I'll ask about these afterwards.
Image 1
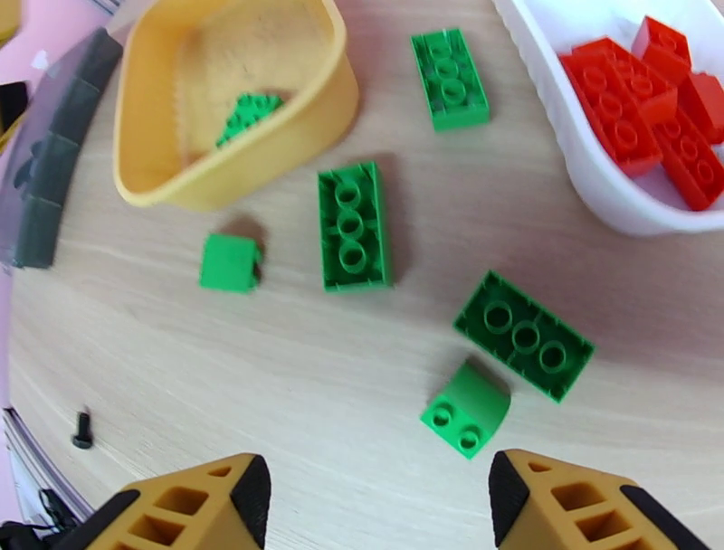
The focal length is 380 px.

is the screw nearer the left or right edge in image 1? left
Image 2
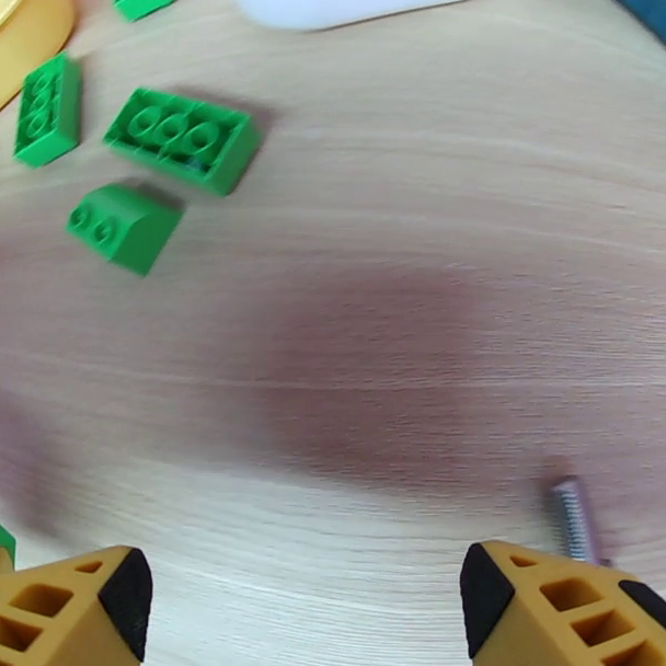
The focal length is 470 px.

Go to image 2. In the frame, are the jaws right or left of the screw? left
